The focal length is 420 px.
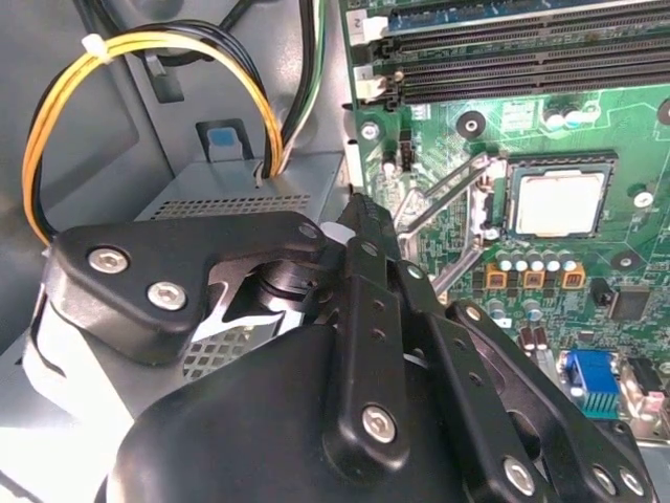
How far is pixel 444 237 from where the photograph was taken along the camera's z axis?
8.40 inches

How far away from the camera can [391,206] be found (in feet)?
0.684

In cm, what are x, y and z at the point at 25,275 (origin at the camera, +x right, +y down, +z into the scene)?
(-11.0, 1.0, 14.7)

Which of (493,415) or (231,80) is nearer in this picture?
(493,415)

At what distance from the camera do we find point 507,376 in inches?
4.18

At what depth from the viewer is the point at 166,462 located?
0.054m

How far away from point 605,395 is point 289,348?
0.220 meters

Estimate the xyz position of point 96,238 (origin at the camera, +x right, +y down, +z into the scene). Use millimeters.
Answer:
(-44, -2, 77)

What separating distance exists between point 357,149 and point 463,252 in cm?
7.5

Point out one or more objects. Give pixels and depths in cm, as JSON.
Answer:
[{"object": "green motherboard", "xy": [587, 115], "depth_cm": 16.4}, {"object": "cpu", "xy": [556, 202], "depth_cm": 18.2}]

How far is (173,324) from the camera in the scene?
0.070 meters

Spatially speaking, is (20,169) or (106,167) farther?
(106,167)

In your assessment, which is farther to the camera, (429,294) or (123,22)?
(123,22)

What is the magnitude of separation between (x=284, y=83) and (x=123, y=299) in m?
0.148

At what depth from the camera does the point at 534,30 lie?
0.146 metres

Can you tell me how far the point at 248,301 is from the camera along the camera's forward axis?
4.39 inches

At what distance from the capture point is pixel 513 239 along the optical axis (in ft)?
0.664

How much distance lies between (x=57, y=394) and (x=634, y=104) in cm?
20.7
